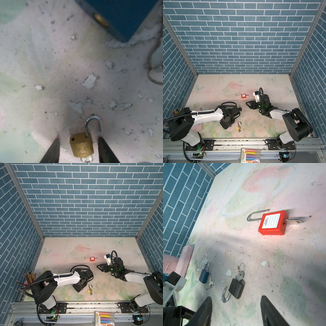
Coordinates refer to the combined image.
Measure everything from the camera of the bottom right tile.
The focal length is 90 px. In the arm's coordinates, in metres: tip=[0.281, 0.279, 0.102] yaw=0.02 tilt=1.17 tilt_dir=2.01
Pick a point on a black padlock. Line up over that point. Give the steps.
Black padlock: pixel (236, 286)
Where the gripper would land: (271, 302)
Gap right in the picture ≈ -0.065 m
Gap up in the picture ≈ 0.028 m
Picture right, in the arm's axes = (cos(yaw), sin(yaw)) = (cos(0.02), sin(0.02)) = (1.000, 0.020)
Picture up, in the arm's axes = (-sin(yaw), cos(yaw)) = (-0.020, 1.000)
Move = gap right × picture right + gap up × picture up = -0.065 × (1.000, 0.020) + 0.028 × (-0.020, 1.000) = (-0.066, 0.027) m
New position = tip + move = (0.281, 0.279) + (-0.066, 0.027) = (0.215, 0.306) m
Distance to move = √((-0.066)² + 0.027²) = 0.071 m
Lined up before the move (within 0.02 m)? 0.071 ≥ 0.02, so no
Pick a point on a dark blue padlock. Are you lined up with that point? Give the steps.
Dark blue padlock: pixel (203, 276)
Where the gripper would land: (271, 302)
Gap right in the picture ≈ -0.205 m
Gap up in the picture ≈ 0.074 m
Picture right, in the arm's axes = (cos(yaw), sin(yaw)) = (cos(0.02), sin(0.02)) = (1.000, 0.020)
Picture up, in the arm's axes = (-sin(yaw), cos(yaw)) = (-0.020, 1.000)
Move = gap right × picture right + gap up × picture up = -0.205 × (1.000, 0.020) + 0.074 × (-0.020, 1.000) = (-0.206, 0.070) m
New position = tip + move = (0.281, 0.279) + (-0.206, 0.070) = (0.075, 0.349) m
Distance to move = √((-0.206)² + 0.070²) = 0.218 m
Lined up (within 0.02 m)? 0.218 ≥ 0.02, so no
